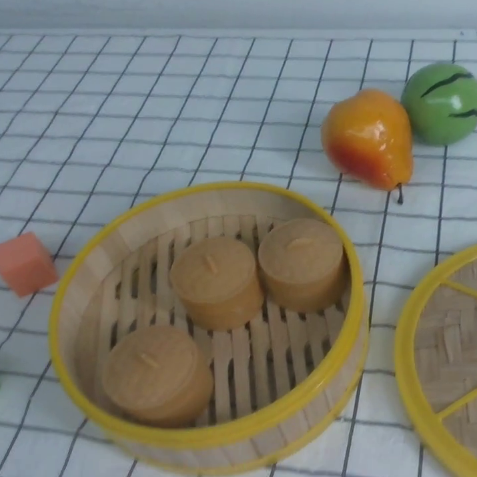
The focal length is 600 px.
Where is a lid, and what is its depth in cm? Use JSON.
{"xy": [300, 252], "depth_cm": 43.5}
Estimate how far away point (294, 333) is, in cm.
44.3
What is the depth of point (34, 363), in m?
0.489
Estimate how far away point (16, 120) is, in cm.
72.4
